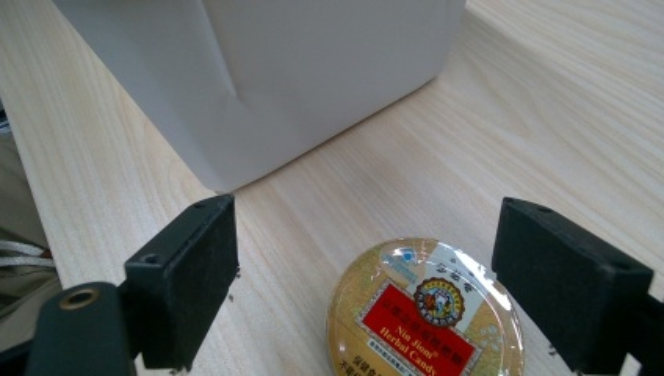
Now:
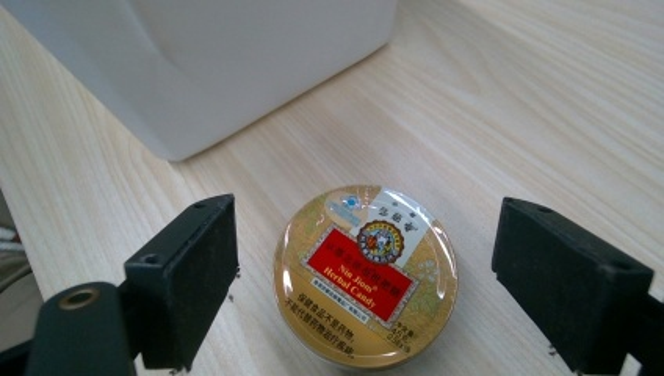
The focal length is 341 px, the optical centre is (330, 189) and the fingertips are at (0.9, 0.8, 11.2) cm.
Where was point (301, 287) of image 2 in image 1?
[356, 348]
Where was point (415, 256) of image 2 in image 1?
[477, 320]
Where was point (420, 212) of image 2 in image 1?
[480, 271]
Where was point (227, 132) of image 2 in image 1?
[274, 166]
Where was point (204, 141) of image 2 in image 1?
[252, 175]
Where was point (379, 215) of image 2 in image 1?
[437, 272]
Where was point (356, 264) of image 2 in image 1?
[414, 326]
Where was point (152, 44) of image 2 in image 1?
[229, 81]
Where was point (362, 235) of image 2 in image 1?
[420, 293]
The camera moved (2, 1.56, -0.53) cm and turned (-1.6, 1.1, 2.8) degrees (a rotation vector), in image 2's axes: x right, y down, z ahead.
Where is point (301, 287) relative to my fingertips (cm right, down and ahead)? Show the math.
In image 1: (356, 348)
Lens distortion: small
With the camera's turn undone = (356, 348) rotated by (1.6, -1.1, -2.8) degrees = (357, 335)
Parallax in x = 357 - 301 = 56 px
Pixels from centre = 357 - 330 = 27 px
Depth = (focal length * move right - pixels from centre * move ahead) / parallax = (341 * 2 - 27 * (-0.53)) / 56 = (682 - (-14.31)) / 56 = 696.31 / 56 = 12.4 cm
Right of the camera = (x - centre x) * depth / focal length = (301 - 330) * 12.4 / 341 = -1.1 cm
Down from the camera = (y - centre y) * depth / focal length = (287 - 189) * 12.4 / 341 = 3.6 cm
From the fingertips = (right, down, depth) - fingertips = (-1.1, 3.6, 12.4) - (0.9, 0.8, 11.2) = (-2.0, 2.8, 1.2) cm
Between the fingers? no
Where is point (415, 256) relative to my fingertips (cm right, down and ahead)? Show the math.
In image 1: (477, 320)
Lens distortion: small
With the camera's turn undone = (477, 320) rotated by (1.6, -1.1, -2.8) degrees = (474, 301)
Parallax in x = 474 - 415 = 59 px
Pixels from centre = 474 - 330 = 144 px
Depth = (focal length * move right - pixels from centre * move ahead) / parallax = (341 * 2 - 144 * (-0.53)) / 59 = (682 - (-76.32)) / 59 = 758.32 / 59 = 12.9 cm
Right of the camera = (x - centre x) * depth / focal length = (415 - 330) * 12.9 / 341 = 3.2 cm
Down from the camera = (y - centre y) * depth / focal length = (256 - 189) * 12.9 / 341 = 2.5 cm
From the fingertips = (right, down, depth) - fingertips = (3.2, 2.5, 12.9) - (0.9, 0.8, 11.2) = (2.3, 1.7, 1.7) cm
Between the fingers? no
